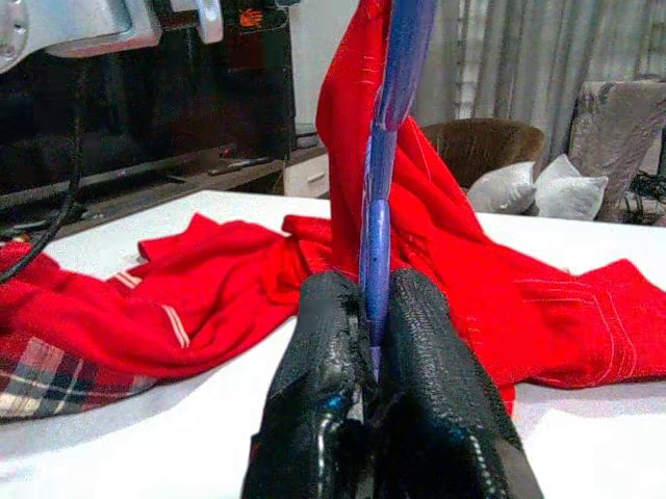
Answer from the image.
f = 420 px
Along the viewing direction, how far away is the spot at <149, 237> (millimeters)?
623 mm

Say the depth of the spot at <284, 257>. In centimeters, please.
43.6 cm

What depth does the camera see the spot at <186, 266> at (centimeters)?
42.3 cm

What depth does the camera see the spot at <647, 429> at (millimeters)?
244 mm

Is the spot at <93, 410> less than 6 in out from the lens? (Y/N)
N

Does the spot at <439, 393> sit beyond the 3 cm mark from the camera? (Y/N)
Y

